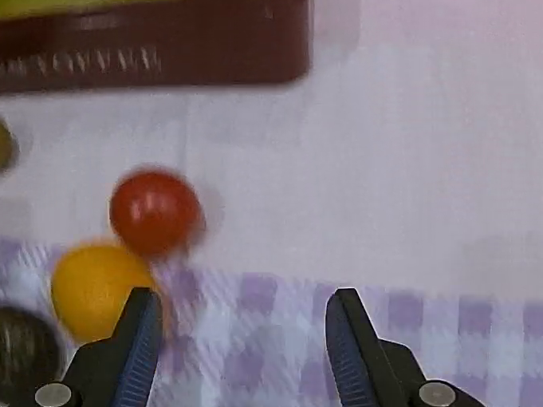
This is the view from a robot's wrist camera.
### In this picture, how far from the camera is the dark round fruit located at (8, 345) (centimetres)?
14.3 cm or so.

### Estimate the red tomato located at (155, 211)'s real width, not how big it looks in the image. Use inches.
The red tomato located at (155, 211): about 1.1 in.

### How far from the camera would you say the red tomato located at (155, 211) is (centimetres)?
The camera is 15.6 cm from the red tomato located at (155, 211).

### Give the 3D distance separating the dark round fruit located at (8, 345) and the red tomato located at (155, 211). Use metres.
Just about 0.067 m.

